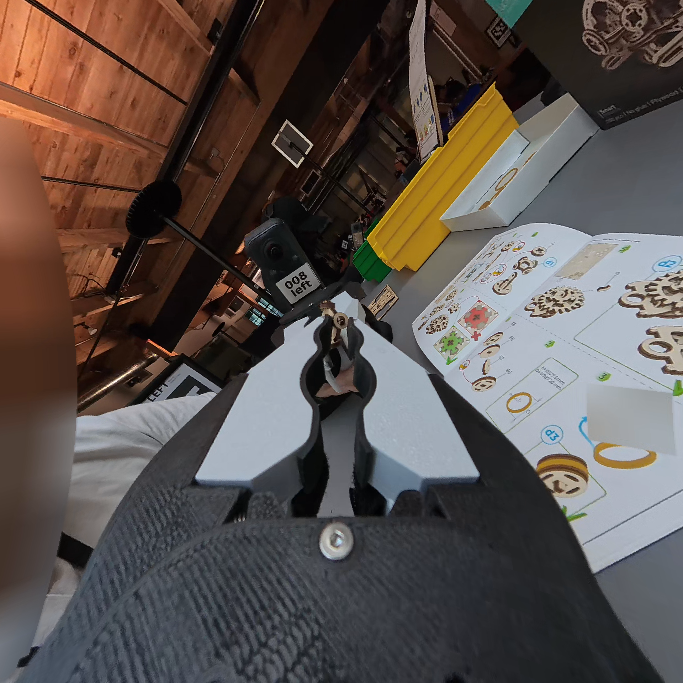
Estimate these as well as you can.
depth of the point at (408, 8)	15 ft
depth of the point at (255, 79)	14 ft
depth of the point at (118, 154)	10 ft
